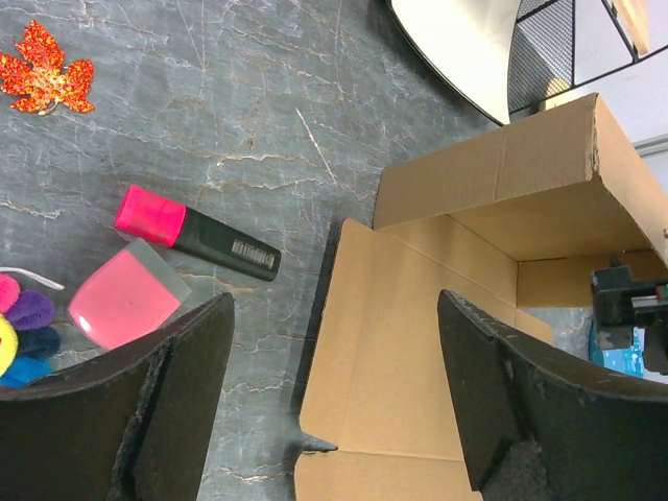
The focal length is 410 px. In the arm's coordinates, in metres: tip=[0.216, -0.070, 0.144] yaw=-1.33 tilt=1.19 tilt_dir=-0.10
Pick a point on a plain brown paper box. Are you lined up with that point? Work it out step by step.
Plain brown paper box: at (504, 219)
Where the gripper would land if lowered straight down: (195, 314)
Offset right in the picture: about 0.291 m
Offset up in the picture: about 0.100 m
Picture right, in the arm's axes = (cos(yaw), sin(yaw)) = (cos(-1.33), sin(-1.33)) = (0.238, -0.971)
Picture up, in the arm's axes = (-sin(yaw), cos(yaw)) = (0.971, 0.238)
Move = offset right * picture right + offset up * picture up = 0.291 * (0.238, -0.971) + 0.100 * (0.971, 0.238) = (0.166, -0.259) m
Goal = tip + move = (0.216, -0.070) + (0.166, -0.259) = (0.382, -0.329) m
Length of the move = sqrt(0.166^2 + (-0.259)^2) = 0.308 m
Lined up (within 0.02 m)? 0.308 >= 0.02, so no
